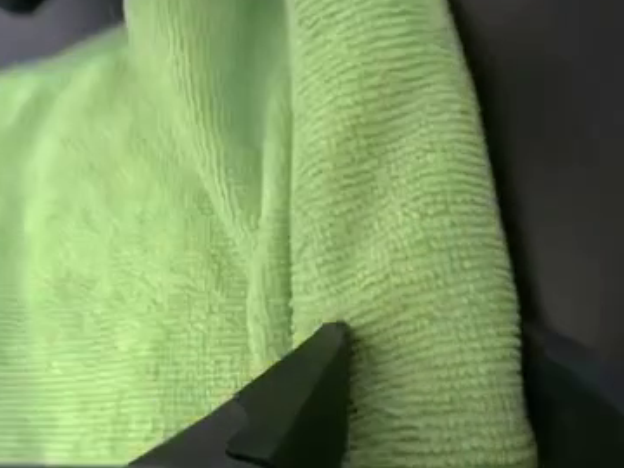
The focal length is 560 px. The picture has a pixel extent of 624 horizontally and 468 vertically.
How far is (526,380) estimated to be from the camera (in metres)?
0.096

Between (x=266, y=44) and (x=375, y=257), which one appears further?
(x=266, y=44)

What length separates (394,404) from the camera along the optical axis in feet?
0.333

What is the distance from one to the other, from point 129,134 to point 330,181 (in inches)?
3.21

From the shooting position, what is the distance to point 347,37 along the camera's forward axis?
0.415 feet

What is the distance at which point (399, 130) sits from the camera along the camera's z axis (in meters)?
0.119

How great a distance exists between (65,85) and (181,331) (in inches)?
4.05

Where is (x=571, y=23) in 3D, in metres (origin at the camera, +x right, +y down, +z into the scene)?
(0.063, -0.051, 0.132)

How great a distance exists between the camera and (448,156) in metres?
0.114

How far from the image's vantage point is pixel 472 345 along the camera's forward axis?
0.325 feet

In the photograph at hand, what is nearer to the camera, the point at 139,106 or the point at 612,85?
the point at 612,85

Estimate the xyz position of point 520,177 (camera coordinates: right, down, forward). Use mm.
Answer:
(48, -13, 126)

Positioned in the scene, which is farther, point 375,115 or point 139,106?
point 139,106

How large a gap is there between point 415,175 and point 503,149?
0.030 metres

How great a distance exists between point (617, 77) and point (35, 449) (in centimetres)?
17.6

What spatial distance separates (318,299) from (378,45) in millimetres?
57

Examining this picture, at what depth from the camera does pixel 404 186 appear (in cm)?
11.5

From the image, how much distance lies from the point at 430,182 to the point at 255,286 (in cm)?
4.7

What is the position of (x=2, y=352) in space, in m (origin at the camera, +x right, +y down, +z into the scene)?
(-0.090, 0.035, 0.175)

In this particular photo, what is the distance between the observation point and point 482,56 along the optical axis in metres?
0.141

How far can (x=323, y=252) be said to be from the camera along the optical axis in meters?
0.118
